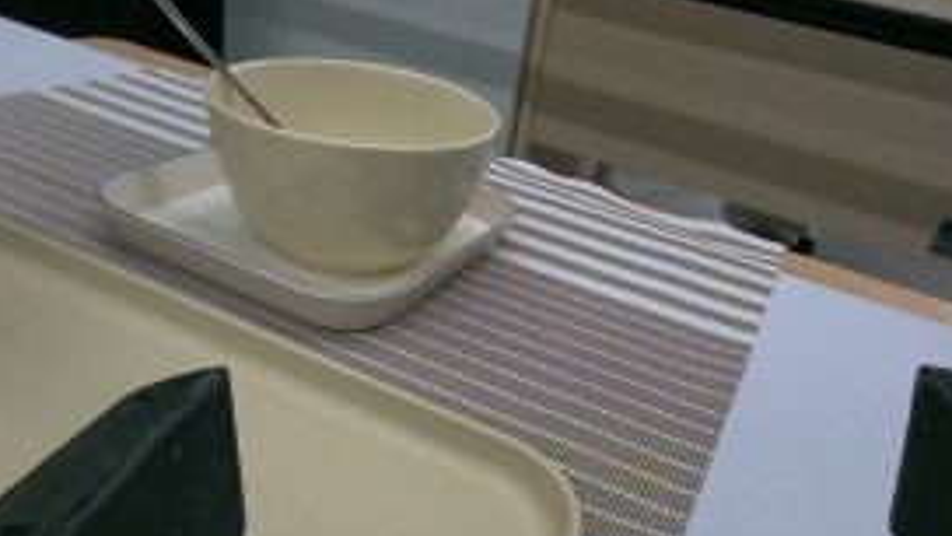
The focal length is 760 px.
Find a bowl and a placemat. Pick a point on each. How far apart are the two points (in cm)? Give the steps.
Bowl: pixel (351, 183), depth ≈ 27.7 cm
Placemat: pixel (582, 341), depth ≈ 31.5 cm
Difference in the image plane ≈ 10.5 cm
Depth difference = 31.5 - 27.7 = 3.8 cm
Distance = √(difference in the image plane² + depth difference²) = √(10.5² + 3.8²) = 11.2 cm
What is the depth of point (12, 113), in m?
0.42
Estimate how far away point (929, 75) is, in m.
1.20
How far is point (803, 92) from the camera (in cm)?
129.4
